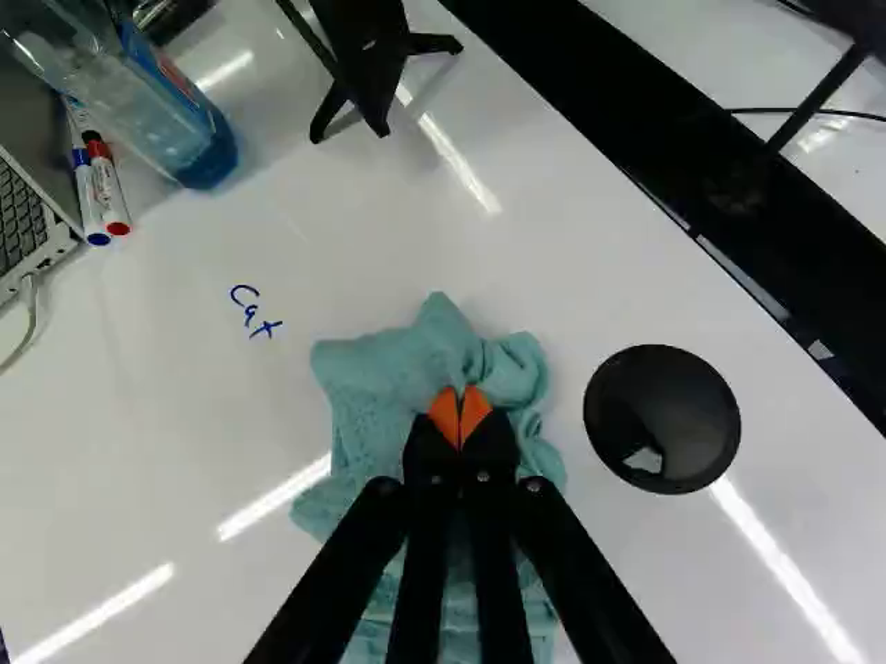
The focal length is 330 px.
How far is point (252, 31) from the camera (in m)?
0.337
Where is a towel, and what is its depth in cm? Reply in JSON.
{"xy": [375, 386], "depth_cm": 18.9}
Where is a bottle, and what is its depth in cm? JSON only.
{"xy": [172, 125], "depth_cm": 23.9}
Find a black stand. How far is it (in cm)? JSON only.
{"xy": [373, 54], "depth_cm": 19.4}
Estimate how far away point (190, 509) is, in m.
0.228
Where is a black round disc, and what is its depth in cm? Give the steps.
Location: (662, 418)
Edge pixels: (611, 469), (713, 368)
Apparent span = sqrt((713 - 611)^2 + (469 - 368)^2) = 144 px
Real span ≈ 8.9 cm
Distance from the camera = focal length * real span / apparent span = 330 * 8.9 / 144 = 20.4 cm
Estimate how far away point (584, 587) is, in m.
0.090
